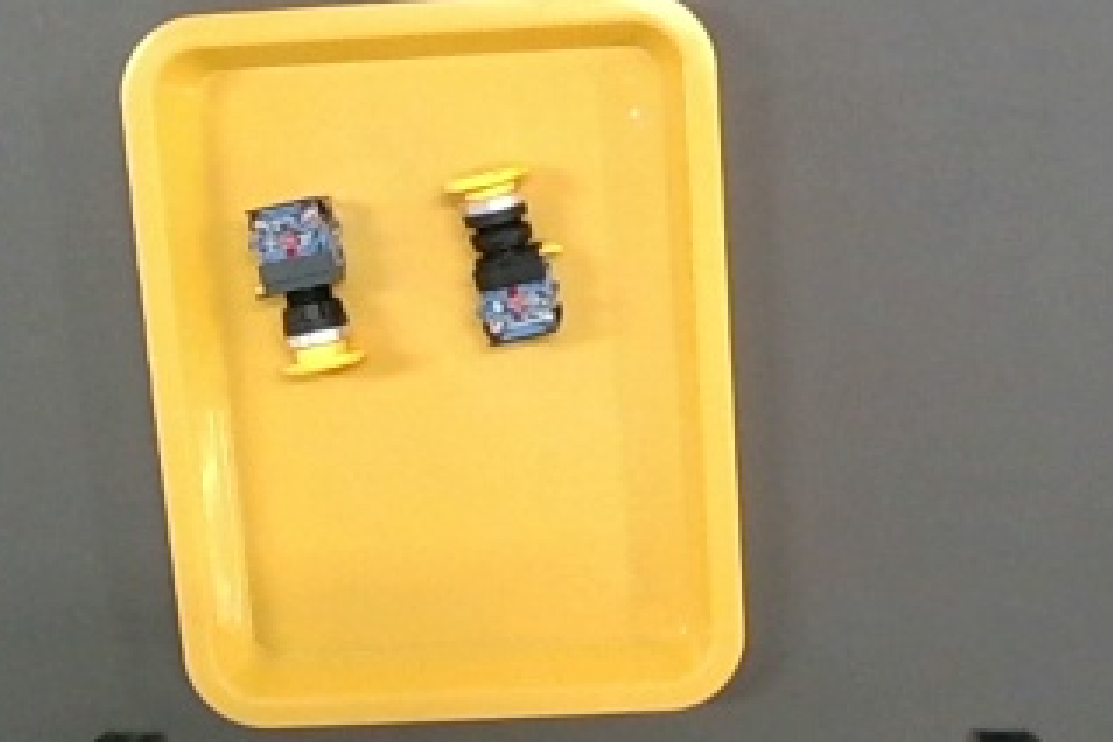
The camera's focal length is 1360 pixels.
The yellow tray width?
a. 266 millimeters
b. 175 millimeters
a.
